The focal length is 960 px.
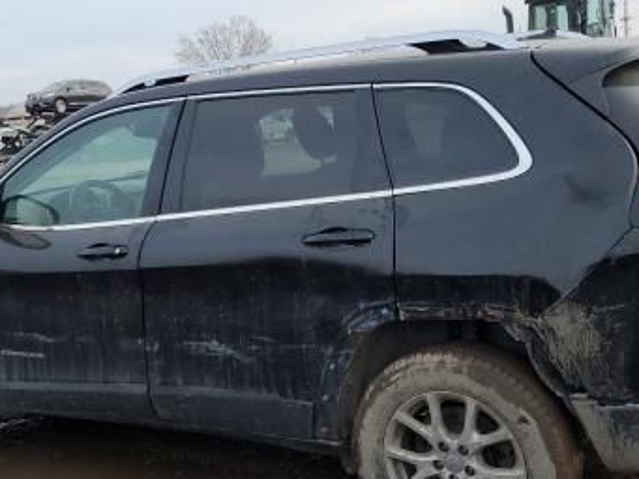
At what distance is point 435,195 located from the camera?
3.30 meters

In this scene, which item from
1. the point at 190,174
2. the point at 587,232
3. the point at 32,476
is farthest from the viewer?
the point at 32,476

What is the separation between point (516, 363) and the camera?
3.22 metres

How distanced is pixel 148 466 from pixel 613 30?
24387 millimetres

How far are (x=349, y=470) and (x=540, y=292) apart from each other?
1.07 meters

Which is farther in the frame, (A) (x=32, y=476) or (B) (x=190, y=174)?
(A) (x=32, y=476)

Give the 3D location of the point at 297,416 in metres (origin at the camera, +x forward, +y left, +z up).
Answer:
(3.61, 0.09, -0.67)

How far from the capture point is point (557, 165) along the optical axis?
312cm

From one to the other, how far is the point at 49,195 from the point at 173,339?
100 centimetres

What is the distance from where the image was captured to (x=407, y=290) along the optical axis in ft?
10.8

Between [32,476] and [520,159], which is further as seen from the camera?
[32,476]

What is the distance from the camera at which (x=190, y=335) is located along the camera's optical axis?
3.81 meters

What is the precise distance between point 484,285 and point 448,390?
0.39m

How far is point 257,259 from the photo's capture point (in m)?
3.59

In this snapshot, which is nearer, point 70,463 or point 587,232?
point 587,232

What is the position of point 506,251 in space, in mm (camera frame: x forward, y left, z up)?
(3126, -612, -41)

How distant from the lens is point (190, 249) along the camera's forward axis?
3.77 meters

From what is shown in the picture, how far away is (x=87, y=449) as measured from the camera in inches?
192

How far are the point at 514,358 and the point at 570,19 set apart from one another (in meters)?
22.0

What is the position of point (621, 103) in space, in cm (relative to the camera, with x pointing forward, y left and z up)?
(315, -98, 44)

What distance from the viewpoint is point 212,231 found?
3.74m

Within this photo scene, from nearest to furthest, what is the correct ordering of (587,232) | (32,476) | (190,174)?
(587,232) → (190,174) → (32,476)

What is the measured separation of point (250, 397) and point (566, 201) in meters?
1.43
